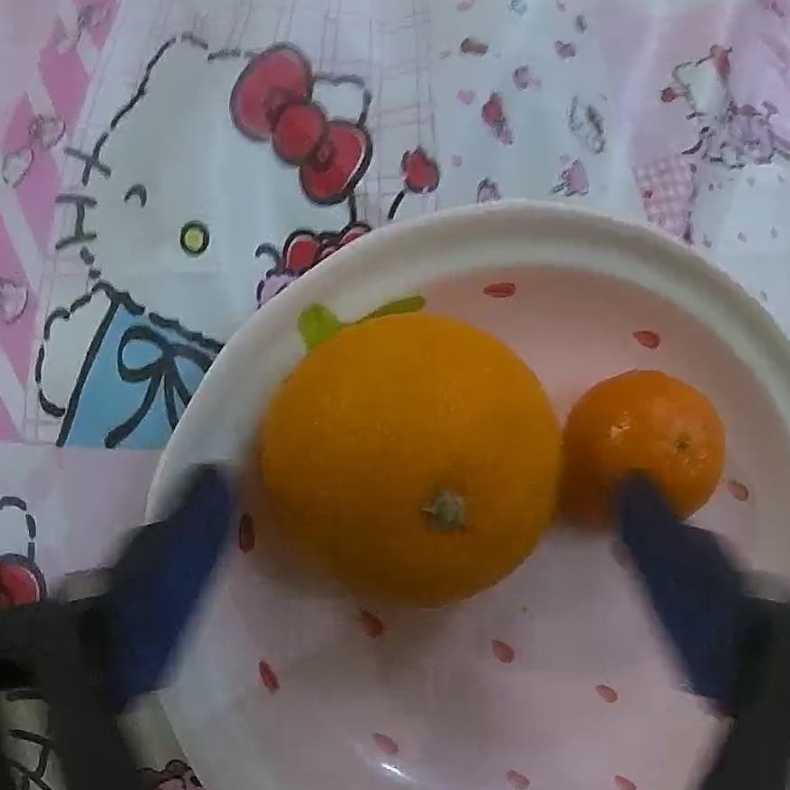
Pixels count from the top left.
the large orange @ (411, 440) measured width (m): 0.06
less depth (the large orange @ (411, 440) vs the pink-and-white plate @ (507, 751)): large orange
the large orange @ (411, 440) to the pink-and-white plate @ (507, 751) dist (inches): 4
